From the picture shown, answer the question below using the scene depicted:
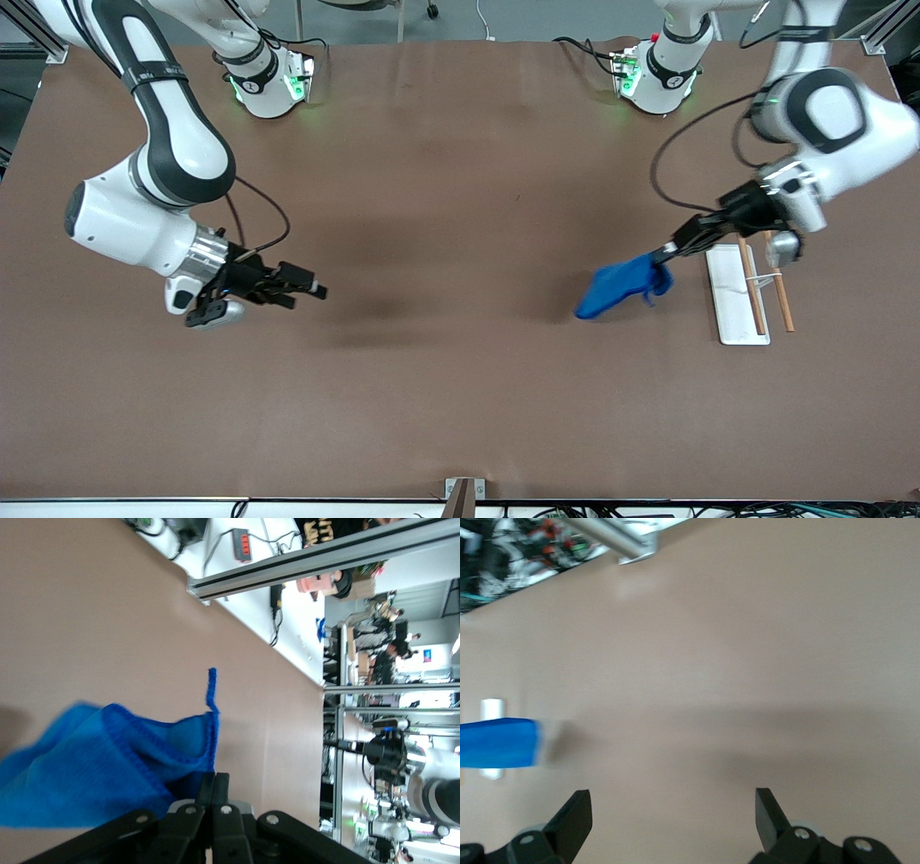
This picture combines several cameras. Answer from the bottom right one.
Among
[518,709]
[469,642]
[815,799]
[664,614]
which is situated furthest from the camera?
[469,642]

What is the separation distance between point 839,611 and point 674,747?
0.305 metres

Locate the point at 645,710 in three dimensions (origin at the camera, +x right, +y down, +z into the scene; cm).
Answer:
(-8.3, 3.3, 50.0)

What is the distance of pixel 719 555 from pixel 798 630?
173 millimetres

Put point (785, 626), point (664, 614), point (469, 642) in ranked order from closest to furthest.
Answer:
point (785, 626), point (664, 614), point (469, 642)

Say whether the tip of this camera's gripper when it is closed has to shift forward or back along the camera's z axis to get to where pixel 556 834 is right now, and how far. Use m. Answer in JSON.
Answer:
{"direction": "back", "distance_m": 0.051}

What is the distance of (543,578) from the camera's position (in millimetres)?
716

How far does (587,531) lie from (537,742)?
0.410 meters

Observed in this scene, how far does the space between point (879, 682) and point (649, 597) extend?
38.2 centimetres

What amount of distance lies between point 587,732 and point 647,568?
13.95 inches

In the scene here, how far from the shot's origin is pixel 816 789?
1.088ft

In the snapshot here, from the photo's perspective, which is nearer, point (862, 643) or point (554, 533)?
point (862, 643)

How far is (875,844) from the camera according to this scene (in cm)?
9.3

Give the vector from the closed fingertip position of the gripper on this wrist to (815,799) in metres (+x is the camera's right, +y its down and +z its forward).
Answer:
(0.159, 0.069, 0.168)

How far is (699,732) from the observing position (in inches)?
16.98

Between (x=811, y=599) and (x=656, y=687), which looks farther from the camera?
(x=656, y=687)

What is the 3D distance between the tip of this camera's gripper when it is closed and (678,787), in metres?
0.305

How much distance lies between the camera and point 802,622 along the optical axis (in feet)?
1.134

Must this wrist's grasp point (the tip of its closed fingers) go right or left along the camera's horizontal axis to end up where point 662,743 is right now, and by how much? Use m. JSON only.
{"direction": "left", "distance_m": 0.040}

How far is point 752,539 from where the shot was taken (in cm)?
38.8

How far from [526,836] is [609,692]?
18.50 inches

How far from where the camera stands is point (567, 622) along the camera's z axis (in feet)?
2.134

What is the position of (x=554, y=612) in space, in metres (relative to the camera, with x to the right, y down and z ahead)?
(-0.340, -0.196, 0.685)

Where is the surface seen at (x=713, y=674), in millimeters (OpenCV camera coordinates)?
(32, -26, 419)

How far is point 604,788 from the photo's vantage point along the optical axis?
1.838ft

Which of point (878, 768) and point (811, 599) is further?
point (811, 599)

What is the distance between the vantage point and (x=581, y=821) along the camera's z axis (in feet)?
0.443
